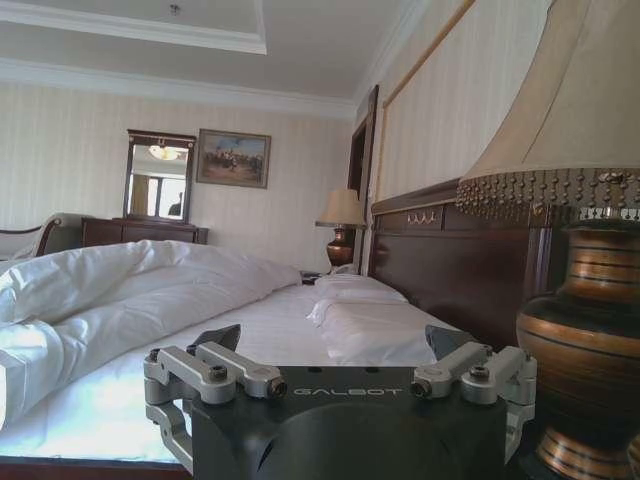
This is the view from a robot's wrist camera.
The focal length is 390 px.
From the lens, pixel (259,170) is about 439 centimetres away.
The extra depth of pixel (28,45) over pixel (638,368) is 321 centimetres.
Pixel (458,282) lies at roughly 140 centimetres from the camera.
